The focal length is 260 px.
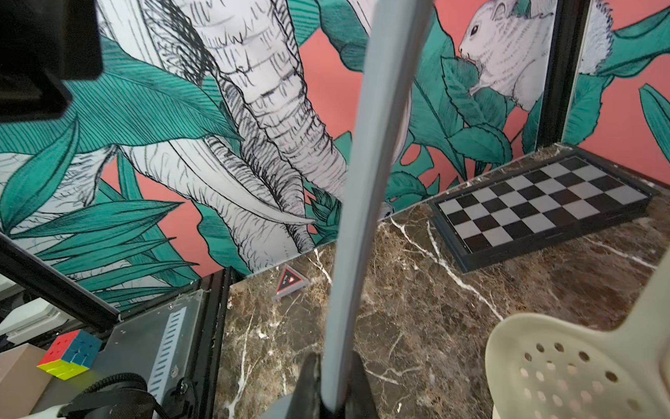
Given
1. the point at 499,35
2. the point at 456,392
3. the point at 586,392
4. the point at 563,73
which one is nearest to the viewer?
the point at 586,392

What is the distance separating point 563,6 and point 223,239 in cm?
69.5

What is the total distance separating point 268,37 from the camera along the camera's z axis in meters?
0.366

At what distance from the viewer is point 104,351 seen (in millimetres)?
502

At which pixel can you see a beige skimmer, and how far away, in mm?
(565,378), 156 mm

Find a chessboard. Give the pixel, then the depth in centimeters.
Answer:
(540, 204), 38.3 centimeters

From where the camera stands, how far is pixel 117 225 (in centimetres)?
46.2

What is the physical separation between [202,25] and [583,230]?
0.570 m

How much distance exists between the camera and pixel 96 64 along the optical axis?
0.372 feet

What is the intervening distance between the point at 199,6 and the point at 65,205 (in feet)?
1.227

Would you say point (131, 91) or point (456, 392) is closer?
point (456, 392)

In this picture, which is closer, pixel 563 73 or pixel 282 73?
pixel 282 73

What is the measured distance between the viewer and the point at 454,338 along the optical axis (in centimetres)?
32.8

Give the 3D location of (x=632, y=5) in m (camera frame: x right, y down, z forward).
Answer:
(0.410, -0.262, 0.375)

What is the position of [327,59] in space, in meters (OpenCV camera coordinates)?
(-0.012, -0.211, 0.398)

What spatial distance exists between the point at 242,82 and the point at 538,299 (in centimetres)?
48.5

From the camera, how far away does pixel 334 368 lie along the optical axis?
0.065 metres

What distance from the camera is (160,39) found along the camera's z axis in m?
0.339

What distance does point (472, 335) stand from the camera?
0.323 metres
